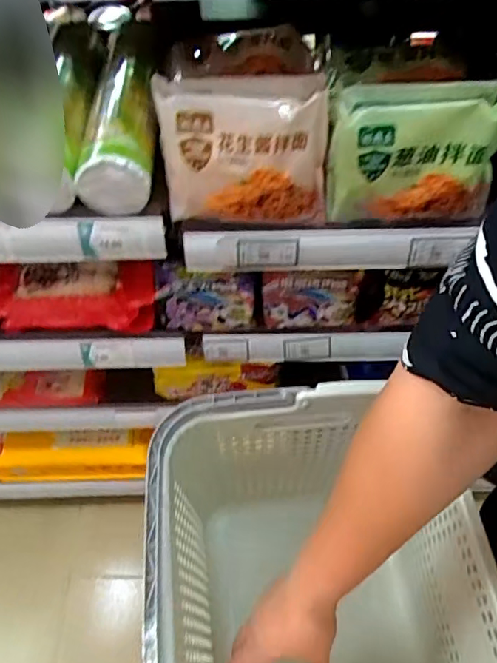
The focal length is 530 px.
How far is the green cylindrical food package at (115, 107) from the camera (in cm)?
52.9
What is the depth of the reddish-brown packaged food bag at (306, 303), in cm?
65.3
